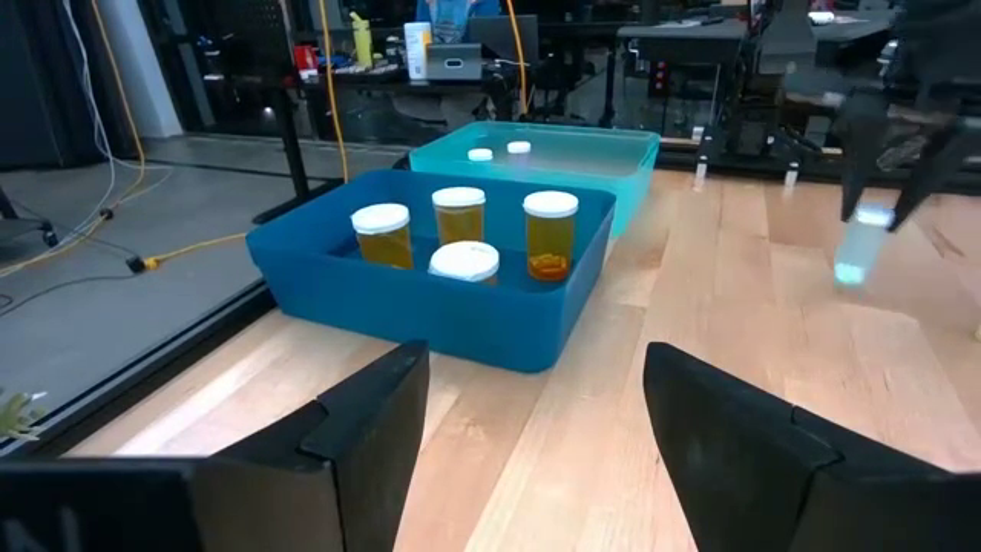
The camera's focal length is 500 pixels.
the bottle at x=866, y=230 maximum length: 6.7 cm
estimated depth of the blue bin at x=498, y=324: 31.0 cm
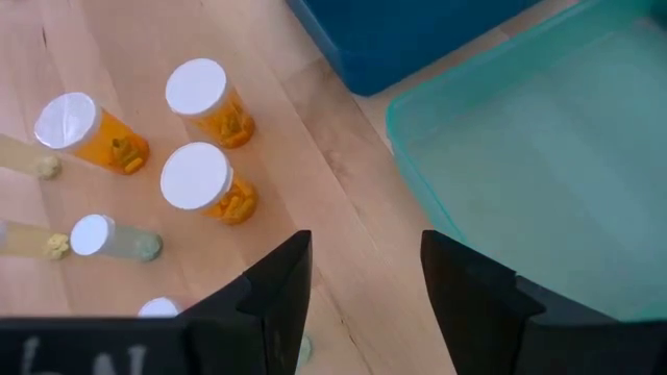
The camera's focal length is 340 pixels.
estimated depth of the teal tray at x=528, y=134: 25.1 cm
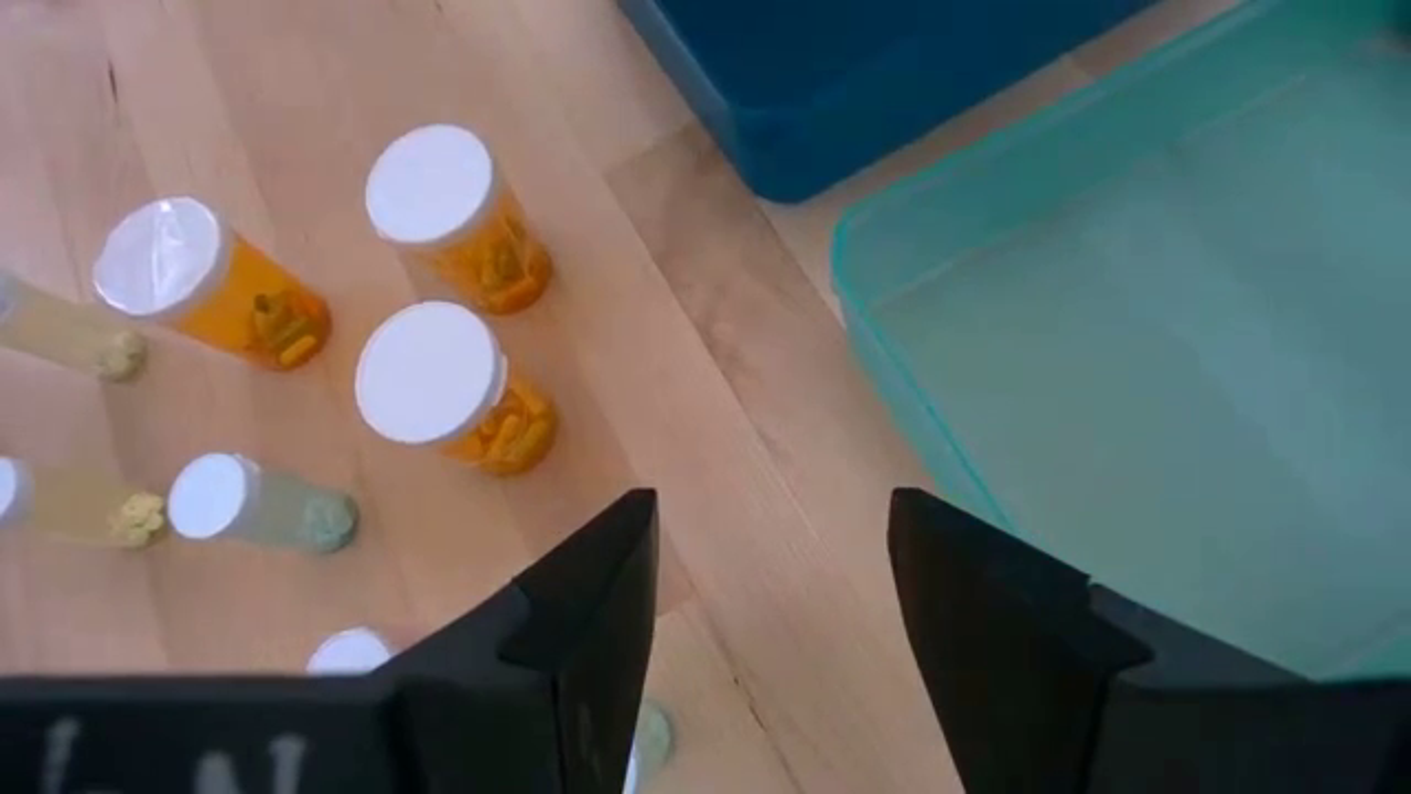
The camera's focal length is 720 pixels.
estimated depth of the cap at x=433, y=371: 20.3 cm
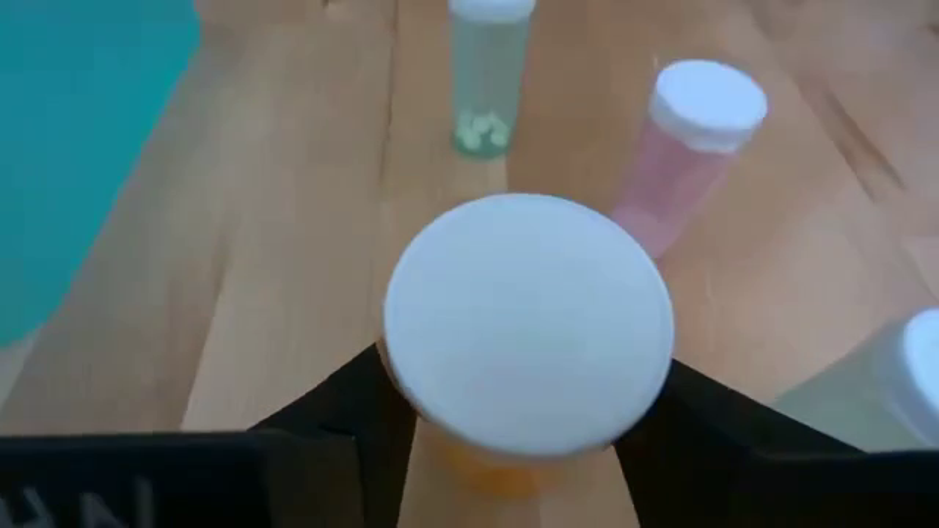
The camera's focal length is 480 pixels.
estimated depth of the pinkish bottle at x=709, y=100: 11.8 cm
